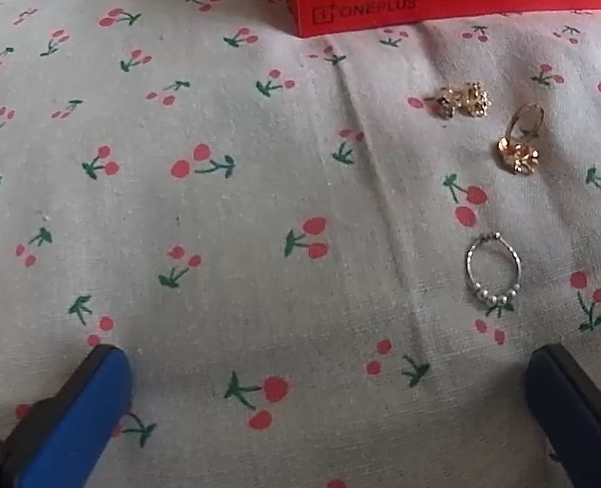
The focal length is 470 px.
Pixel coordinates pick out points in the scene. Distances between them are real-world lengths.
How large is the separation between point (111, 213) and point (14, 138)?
2.33 inches

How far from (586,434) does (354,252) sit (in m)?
0.070

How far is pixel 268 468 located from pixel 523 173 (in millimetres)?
107

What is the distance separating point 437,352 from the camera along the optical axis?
0.334ft

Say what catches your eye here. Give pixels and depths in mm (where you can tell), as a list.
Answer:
- cherry-print sheet [192,212]: 127 mm
- gold ring [521,139]
- beaded silver ring [492,268]
- gold cluster earring [463,98]: 145 mm

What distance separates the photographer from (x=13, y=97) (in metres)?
0.154

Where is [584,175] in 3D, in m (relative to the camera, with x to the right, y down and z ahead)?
(0.088, -0.020, 0.125)

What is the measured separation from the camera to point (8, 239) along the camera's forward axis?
12.6 centimetres

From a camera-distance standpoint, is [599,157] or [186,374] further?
[599,157]

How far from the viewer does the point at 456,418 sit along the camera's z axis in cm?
9.3

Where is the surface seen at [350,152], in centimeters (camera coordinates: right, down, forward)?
(1.4, -2.7, 13.4)

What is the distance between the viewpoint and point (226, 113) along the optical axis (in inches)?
5.58

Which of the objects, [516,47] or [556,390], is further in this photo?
[516,47]

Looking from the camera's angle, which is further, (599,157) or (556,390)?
(599,157)

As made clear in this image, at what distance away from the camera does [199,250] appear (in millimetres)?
121

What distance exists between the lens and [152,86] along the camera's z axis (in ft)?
0.487

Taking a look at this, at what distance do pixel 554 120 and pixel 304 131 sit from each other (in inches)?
3.30

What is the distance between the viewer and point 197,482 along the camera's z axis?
0.297 feet
